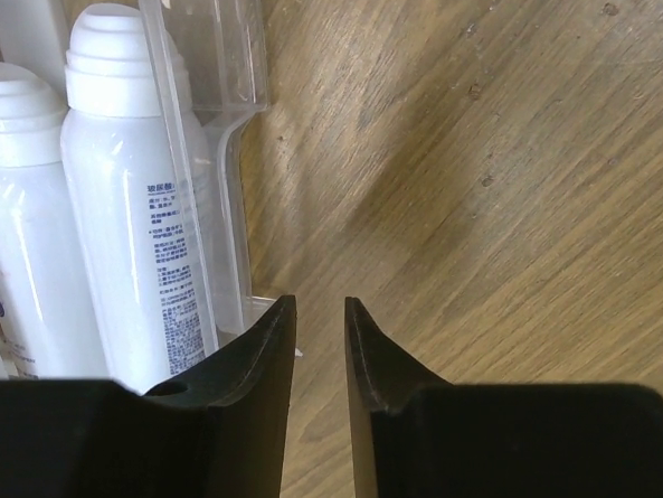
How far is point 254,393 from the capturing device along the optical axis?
0.242 ft

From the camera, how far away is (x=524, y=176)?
0.149 m

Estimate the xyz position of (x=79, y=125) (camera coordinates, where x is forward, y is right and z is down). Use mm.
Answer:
(126, -72, -35)

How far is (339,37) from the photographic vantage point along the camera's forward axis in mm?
142

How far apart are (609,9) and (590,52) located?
0.011 metres

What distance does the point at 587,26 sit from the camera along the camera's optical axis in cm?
12.5

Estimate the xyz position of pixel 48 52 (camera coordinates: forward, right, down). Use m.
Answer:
(0.162, -0.105, -0.073)

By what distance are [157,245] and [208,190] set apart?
25 millimetres

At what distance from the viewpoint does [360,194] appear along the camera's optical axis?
0.545ft

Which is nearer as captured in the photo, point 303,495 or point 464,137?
point 464,137

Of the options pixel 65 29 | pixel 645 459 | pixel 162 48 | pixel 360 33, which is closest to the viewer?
pixel 645 459

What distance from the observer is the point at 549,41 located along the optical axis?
0.425 feet

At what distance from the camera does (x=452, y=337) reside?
187 mm

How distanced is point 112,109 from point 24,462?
0.113m

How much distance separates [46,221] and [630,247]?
0.666 ft

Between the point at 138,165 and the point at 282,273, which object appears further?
the point at 282,273

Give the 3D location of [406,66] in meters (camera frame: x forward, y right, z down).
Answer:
(0.142, 0.024, -0.059)

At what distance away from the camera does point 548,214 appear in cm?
15.3

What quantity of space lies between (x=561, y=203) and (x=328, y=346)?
11.6cm

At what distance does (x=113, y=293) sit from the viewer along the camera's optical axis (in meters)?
0.151

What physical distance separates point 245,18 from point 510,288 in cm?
13.7

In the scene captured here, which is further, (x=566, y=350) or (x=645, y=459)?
(x=566, y=350)

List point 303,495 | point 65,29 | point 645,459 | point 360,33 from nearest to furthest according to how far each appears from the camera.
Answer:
1. point 645,459
2. point 360,33
3. point 65,29
4. point 303,495
